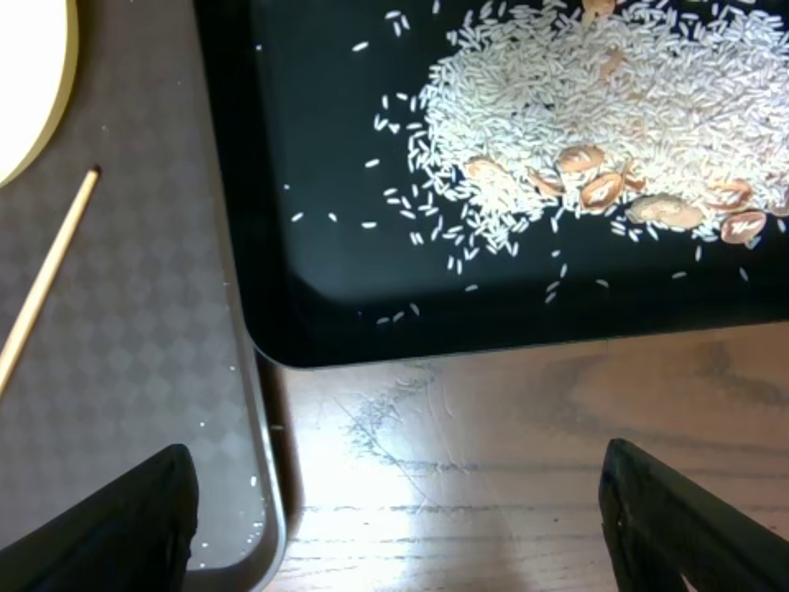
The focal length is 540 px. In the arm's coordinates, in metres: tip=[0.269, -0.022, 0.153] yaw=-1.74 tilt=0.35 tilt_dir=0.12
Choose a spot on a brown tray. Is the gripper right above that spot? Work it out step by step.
Brown tray: pixel (135, 379)
Where the gripper would land: (422, 344)
Offset right in the picture ~ -0.150 m
Offset up in the picture ~ -0.027 m
Picture right, in the arm's axes = (cos(yaw), sin(yaw)) = (cos(-1.74), sin(-1.74)) = (-0.168, -0.986)
Picture up, in the arm's axes = (-sin(yaw), cos(yaw)) = (0.986, -0.168)
Move = offset right * picture right + offset up * picture up = -0.150 * (-0.168, -0.986) + (-0.027) * (0.986, -0.168) = (-0.001, 0.152) m
New position = tip + move = (0.269, -0.022) + (-0.001, 0.152) = (0.268, 0.130) m
Length of the move = sqrt((-0.001)**2 + 0.152**2) = 0.152 m
Lined up (within 0.02 m)? 0.152 >= 0.02, so no
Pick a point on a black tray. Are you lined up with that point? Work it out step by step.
Black tray: pixel (332, 277)
Where the gripper would land: (422, 344)
Offset right in the picture ~ -0.044 m
Offset up in the picture ~ 0.028 m
Picture right, in the arm's axes = (cos(yaw), sin(yaw)) = (cos(-1.74), sin(-1.74)) = (-0.168, -0.986)
Picture up, in the arm's axes = (-sin(yaw), cos(yaw)) = (0.986, -0.168)
Move = offset right * picture right + offset up * picture up = -0.044 * (-0.168, -0.986) + 0.028 * (0.986, -0.168) = (0.035, 0.039) m
New position = tip + move = (0.269, -0.022) + (0.035, 0.039) = (0.304, 0.017) m
Length of the move = sqrt(0.035**2 + 0.039**2) = 0.052 m
Lined up (within 0.02 m)? 0.052 >= 0.02, so no
